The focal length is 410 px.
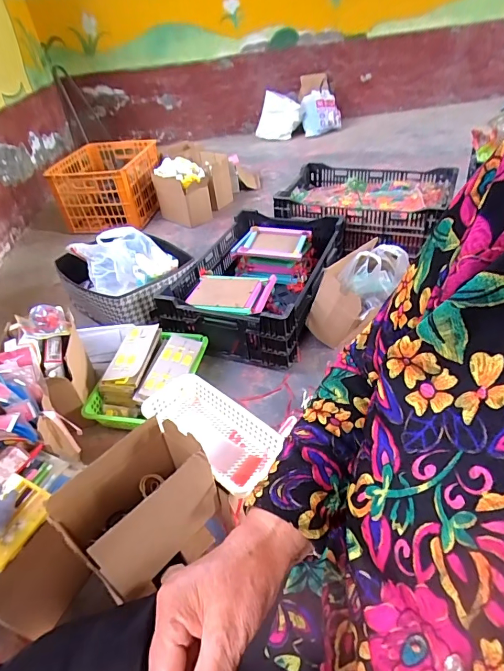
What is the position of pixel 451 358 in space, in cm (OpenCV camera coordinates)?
(10.5, 1.2, 21.3)

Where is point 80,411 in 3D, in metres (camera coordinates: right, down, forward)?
(-0.424, 0.189, 1.003)

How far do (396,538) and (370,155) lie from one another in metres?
2.702

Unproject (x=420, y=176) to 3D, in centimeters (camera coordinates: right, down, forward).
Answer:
(66.4, -62.7, 159.3)

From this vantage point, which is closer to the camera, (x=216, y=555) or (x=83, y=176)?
(x=216, y=555)

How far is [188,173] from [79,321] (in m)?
0.901

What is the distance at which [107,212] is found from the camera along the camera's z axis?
6.806ft

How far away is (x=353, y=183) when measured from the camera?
5.446ft

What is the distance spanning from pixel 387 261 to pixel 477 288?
96.4 cm

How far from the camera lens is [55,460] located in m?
0.715

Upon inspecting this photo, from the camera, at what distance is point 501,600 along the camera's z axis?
0.171 metres

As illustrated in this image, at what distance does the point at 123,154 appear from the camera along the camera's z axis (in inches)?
97.49

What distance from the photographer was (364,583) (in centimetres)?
24.7

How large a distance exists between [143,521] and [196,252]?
1.328 m

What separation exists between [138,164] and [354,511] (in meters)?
2.306

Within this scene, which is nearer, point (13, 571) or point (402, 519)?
point (402, 519)

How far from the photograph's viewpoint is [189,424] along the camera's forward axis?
2.570ft

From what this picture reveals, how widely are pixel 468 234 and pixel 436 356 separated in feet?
0.219

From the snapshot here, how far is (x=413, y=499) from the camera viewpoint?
0.725 feet

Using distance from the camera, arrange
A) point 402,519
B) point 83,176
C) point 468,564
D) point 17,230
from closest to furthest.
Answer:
point 468,564
point 402,519
point 83,176
point 17,230

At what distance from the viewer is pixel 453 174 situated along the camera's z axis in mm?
1549

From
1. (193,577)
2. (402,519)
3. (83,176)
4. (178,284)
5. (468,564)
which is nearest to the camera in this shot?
(468,564)

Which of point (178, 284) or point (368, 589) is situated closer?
point (368, 589)
